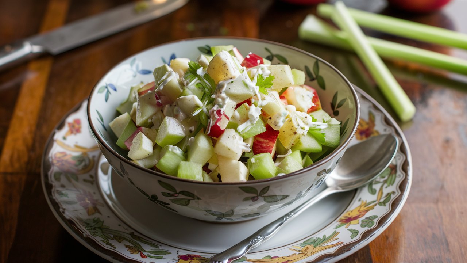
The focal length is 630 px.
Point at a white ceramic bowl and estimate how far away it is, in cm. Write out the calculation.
Position in the image: (222, 193)
Endpoints: (93, 133), (354, 133)
Apparent size = 354 − 93 = 261 px
Real size ≈ 14.9 cm
Distance = focal length × real size / apparent size = 630 × 14.9 / 261 = 36.0 cm
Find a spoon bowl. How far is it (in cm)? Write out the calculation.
Position in the image: (363, 162)
Endpoints: (328, 186), (396, 139)
Apparent size = √((396 − 328)² + (186 − 139)²) = 83 px
Real size ≈ 5.4 cm
Distance = focal length × real size / apparent size = 630 × 5.4 / 83 = 41.0 cm
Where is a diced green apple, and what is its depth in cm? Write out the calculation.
Position in the image: (167, 83)
Endpoints: (159, 66), (174, 100)
Apparent size = √((174 − 159)² + (100 − 66)²) = 37 px
Real size ≈ 2.2 cm
Distance = focal length × real size / apparent size = 630 × 2.2 / 37 = 37.5 cm
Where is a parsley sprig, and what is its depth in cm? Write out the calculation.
Position in the image: (204, 88)
Endpoints: (196, 62), (206, 125)
Apparent size = √((206 − 196)² + (125 − 62)²) = 64 px
Real size ≈ 3.8 cm
Distance = focal length × real size / apparent size = 630 × 3.8 / 64 = 37.4 cm
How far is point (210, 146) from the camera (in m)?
0.361
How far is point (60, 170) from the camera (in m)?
0.409
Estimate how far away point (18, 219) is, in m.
0.401
